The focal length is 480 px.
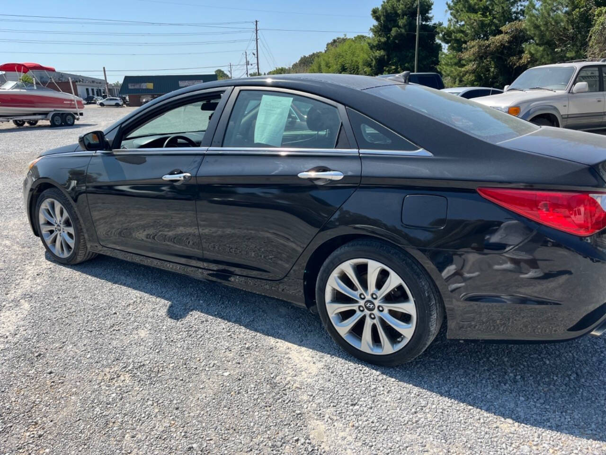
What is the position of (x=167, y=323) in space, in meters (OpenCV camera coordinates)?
(-0.93, 0.66, 3.31)

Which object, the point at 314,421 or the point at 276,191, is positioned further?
the point at 276,191

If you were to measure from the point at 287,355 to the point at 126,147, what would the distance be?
214 centimetres

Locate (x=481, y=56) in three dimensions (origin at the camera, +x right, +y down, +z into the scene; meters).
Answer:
(11.22, -10.77, 30.38)

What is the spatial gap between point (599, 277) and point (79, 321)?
3.18 m

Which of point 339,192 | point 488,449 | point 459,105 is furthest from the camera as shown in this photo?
point 459,105

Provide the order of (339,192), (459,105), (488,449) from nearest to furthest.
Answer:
(488,449) < (339,192) < (459,105)

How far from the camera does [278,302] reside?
3607 millimetres

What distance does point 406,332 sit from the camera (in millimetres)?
2559

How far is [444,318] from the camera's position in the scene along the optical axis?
267 cm

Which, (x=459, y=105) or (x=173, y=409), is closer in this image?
(x=173, y=409)

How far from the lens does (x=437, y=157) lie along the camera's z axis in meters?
2.41

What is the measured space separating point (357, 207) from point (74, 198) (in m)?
2.64

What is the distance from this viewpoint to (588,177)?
214 centimetres

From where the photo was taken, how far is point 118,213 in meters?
3.74

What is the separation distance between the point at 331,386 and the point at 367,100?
160 centimetres

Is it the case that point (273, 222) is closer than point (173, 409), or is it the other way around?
point (173, 409)

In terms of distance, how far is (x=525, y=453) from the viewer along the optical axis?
6.79 ft

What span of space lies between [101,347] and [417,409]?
6.44 ft

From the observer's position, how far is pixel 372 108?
2.69 m

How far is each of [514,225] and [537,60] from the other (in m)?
28.1

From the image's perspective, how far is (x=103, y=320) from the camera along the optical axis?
3395 mm

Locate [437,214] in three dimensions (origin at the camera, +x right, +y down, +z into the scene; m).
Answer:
(0.65, -0.06, 2.33)
